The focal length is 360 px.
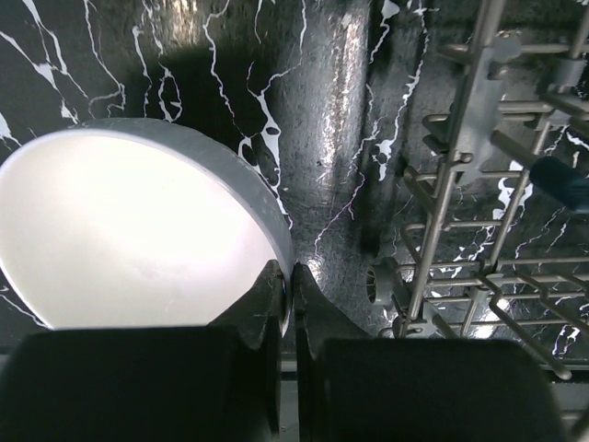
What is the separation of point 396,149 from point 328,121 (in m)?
0.045

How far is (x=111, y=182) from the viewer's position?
16.1 centimetres

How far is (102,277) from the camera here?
0.571 ft

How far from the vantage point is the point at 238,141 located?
20.3 cm

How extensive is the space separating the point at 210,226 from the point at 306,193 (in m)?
0.070

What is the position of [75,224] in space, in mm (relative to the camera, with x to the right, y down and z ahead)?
(-100, 0, 161)

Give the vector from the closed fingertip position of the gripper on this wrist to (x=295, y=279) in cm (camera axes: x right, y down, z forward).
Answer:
(0.2, 0.0, -2.3)

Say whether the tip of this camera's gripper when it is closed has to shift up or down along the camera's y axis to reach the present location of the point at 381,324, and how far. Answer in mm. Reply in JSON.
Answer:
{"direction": "down", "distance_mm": 64}

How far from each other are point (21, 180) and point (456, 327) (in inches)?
12.16

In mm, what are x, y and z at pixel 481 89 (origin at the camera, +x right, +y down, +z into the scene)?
(57, -42, 110)

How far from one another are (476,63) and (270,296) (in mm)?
92

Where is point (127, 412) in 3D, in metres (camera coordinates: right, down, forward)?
(-0.014, 0.016, 0.030)

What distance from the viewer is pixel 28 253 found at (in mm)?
145

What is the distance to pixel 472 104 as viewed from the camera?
0.112m

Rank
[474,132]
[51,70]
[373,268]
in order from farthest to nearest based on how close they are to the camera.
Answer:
[373,268], [51,70], [474,132]

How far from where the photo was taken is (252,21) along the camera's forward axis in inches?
6.69

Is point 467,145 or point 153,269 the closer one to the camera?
point 467,145

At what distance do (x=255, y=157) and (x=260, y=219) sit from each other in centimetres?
9.9

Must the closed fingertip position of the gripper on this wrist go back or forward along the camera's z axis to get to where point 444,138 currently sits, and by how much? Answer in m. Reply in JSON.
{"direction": "back", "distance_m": 0.021}

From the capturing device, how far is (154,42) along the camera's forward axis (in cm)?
17.3

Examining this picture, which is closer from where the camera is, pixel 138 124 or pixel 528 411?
pixel 528 411

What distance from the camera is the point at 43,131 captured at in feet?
0.636

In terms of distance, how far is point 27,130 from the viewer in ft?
0.633

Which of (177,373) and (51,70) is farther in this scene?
(51,70)

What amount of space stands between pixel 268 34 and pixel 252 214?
105 millimetres

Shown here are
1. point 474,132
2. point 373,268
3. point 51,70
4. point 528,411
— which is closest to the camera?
point 528,411

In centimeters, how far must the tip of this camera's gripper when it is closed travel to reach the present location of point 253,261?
3.1
